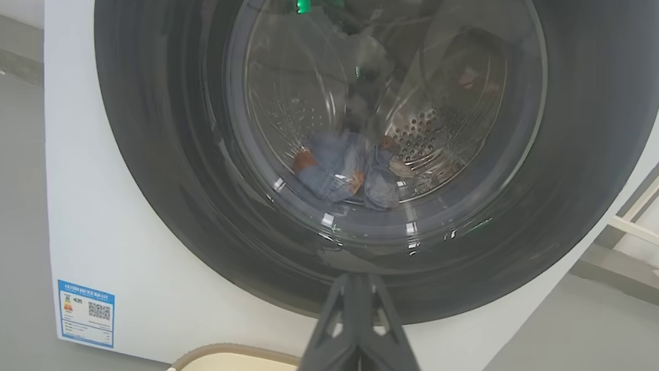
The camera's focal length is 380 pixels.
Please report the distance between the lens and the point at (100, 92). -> around 377 millimeters
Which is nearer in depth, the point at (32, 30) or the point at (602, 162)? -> the point at (602, 162)
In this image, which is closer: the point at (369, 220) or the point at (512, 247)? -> the point at (512, 247)
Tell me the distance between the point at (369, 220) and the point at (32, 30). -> around 1257 millimeters
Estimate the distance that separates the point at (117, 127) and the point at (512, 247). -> around 401 millimeters
